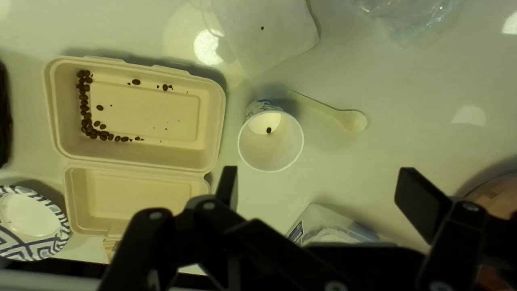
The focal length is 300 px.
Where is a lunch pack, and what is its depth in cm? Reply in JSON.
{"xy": [137, 153], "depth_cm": 47.3}
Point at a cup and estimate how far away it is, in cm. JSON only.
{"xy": [278, 151], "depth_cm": 44.1}
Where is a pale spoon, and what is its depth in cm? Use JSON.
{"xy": [351, 119], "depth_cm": 50.0}
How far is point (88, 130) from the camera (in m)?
0.467
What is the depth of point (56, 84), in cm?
40.4
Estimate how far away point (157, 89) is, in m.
0.454
